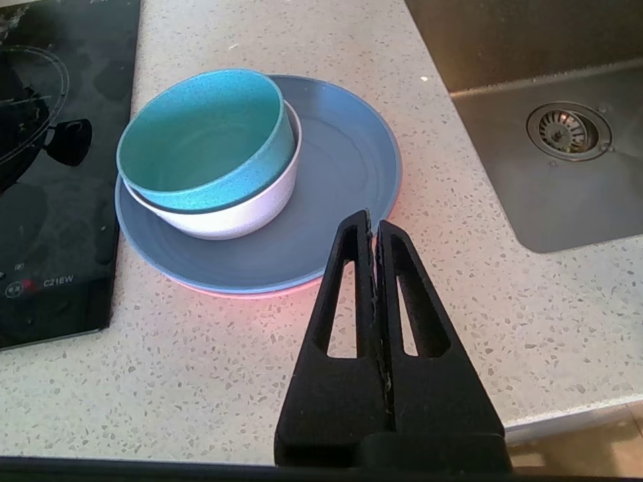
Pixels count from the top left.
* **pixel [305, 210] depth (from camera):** 31.5 cm
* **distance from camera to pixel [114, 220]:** 33.6 cm
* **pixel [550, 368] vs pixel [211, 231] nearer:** Pixel [550, 368]
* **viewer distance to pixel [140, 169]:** 28.6 cm
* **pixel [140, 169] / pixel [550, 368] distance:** 28.1 cm
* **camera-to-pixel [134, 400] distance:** 26.5 cm
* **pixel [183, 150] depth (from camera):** 31.8 cm
